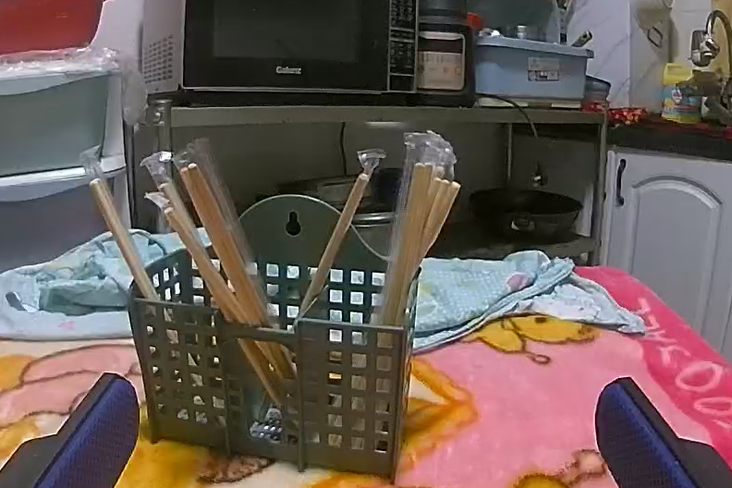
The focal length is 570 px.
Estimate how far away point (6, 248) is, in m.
0.79
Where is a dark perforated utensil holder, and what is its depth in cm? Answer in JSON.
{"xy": [343, 409], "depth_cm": 32.5}
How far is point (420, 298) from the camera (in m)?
0.57
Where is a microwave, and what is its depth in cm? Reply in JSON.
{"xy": [240, 18], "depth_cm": 87.6}
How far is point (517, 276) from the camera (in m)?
0.63
